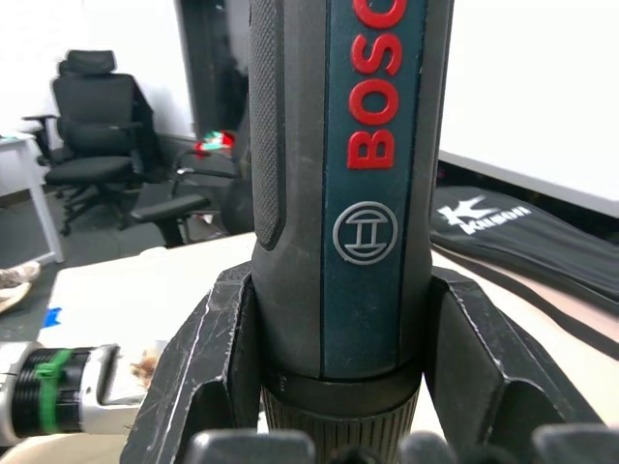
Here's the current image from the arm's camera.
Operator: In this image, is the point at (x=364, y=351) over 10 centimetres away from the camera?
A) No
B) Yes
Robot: A
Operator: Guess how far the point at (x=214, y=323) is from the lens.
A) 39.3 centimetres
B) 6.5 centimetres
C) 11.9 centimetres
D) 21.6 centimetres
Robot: B
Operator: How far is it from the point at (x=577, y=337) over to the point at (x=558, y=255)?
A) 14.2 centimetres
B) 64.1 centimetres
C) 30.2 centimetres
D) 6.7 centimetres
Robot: A
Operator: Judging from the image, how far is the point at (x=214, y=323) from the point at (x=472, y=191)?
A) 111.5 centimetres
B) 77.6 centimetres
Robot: B
